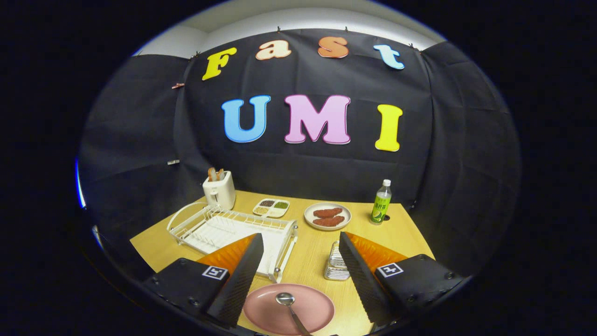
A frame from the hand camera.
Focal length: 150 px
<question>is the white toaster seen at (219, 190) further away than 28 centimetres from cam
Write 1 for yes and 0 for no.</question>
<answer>1</answer>
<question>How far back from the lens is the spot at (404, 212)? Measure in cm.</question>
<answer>Maybe 60.9 centimetres.</answer>
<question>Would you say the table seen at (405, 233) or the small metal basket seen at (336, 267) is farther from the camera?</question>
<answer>That's the table.</answer>
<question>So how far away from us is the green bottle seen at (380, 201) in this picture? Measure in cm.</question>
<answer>Close to 51.7 centimetres.</answer>
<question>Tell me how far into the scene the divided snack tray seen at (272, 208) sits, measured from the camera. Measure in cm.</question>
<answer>Somewhere near 66.9 centimetres.</answer>
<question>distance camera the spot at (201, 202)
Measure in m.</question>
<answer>Estimated at 0.717 metres.</answer>
